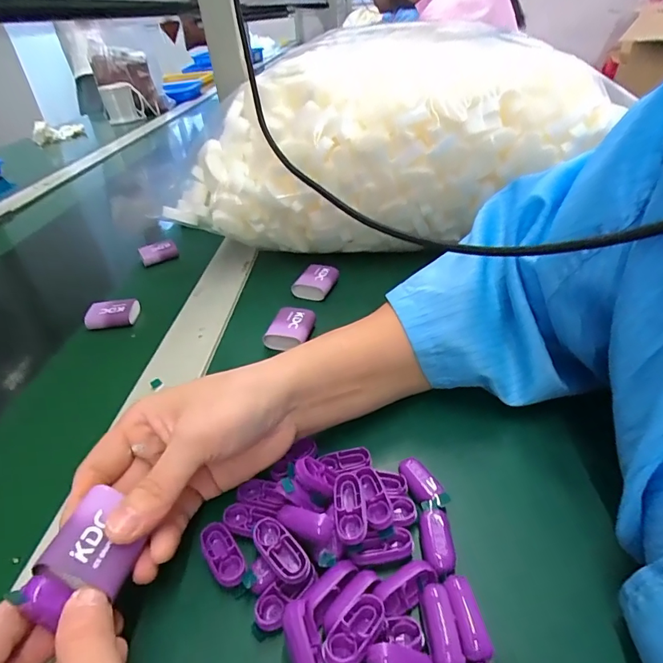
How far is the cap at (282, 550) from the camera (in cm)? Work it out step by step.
Edges: (258, 521), (303, 581)
True size: about 3.7 cm
Apparent size = sqrt((303 - 258)^2 + (581 - 521)^2) = 75 px
Focal length: about 450 px
Depth = focal length * true size / apparent size = 450 * 3.7 / 75 = 22.2 cm
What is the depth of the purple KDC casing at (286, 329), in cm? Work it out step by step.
Edges: (267, 329), (313, 329)
True size: about 3.9 cm
Apparent size = 313 - 267 = 46 px
Depth = focal length * true size / apparent size = 450 * 3.9 / 46 = 38.2 cm
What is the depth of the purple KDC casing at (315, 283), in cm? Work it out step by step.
Edges: (293, 283), (336, 283)
True size: about 4.2 cm
Apparent size = 336 - 293 = 43 px
Depth = focal length * true size / apparent size = 450 * 4.2 / 43 = 44.0 cm
